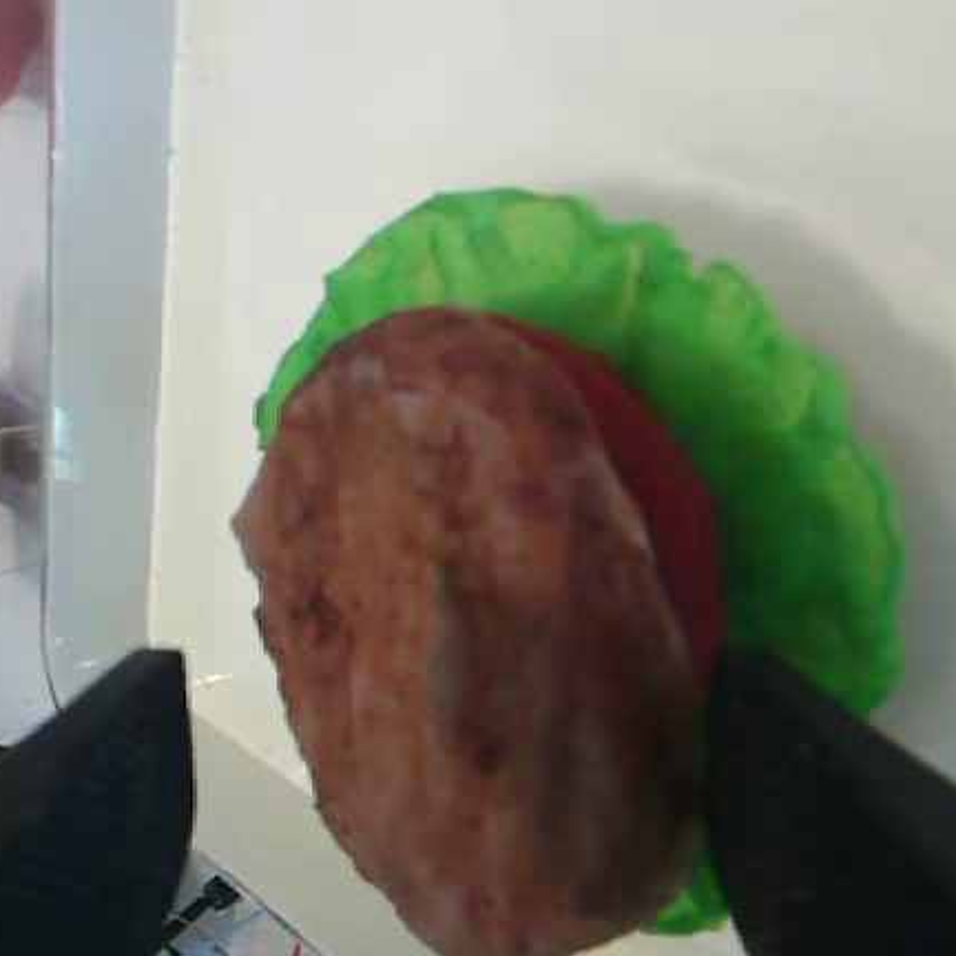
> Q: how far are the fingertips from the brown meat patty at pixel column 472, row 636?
1.0 cm
